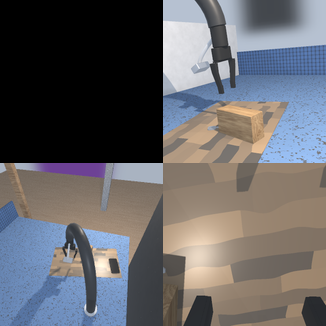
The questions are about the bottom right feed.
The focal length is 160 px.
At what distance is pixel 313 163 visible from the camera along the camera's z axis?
0.155m

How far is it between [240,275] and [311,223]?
0.111m

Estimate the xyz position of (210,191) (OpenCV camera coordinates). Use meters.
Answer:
(-0.034, -0.054, 0.162)

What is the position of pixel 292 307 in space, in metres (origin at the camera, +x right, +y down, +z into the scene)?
(0.076, 0.101, 0.259)

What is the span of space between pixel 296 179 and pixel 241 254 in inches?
4.08

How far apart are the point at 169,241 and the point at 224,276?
8.2 centimetres

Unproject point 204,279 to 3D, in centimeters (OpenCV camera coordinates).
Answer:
(-5.5, 4.8, 22.0)

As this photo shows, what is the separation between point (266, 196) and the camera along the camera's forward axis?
0.168 metres

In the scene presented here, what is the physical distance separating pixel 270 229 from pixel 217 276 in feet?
0.313

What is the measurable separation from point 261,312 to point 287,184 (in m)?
0.196

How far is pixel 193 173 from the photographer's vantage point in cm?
15.3

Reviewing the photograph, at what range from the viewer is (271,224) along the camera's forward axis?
0.604 ft

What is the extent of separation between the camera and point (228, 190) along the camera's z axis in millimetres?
163

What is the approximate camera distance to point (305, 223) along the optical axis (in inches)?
7.31

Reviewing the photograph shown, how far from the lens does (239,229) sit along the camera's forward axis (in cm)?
18.5

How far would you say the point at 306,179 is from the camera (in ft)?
0.531

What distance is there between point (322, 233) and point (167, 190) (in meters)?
0.177

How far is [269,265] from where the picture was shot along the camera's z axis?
0.214m
